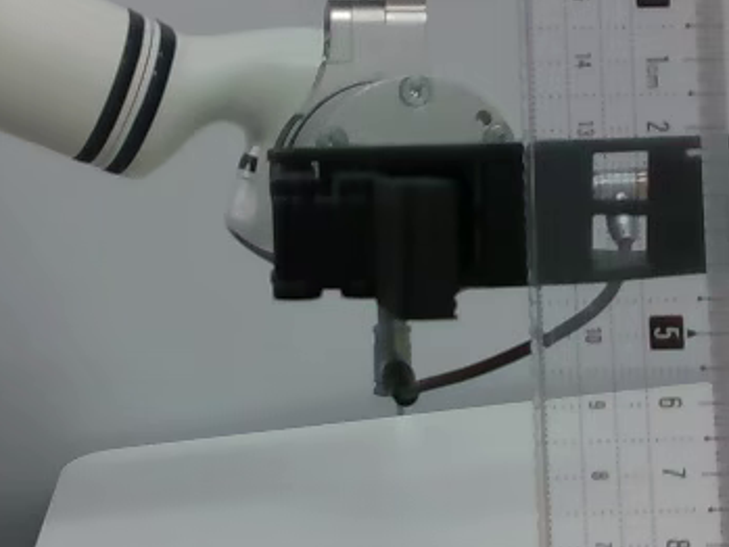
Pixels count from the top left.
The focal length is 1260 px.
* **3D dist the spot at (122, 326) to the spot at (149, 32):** 35.5 centimeters
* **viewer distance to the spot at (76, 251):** 77.3 centimeters
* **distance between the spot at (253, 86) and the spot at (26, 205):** 33.3 centimeters
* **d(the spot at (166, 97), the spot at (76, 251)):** 33.0 centimeters
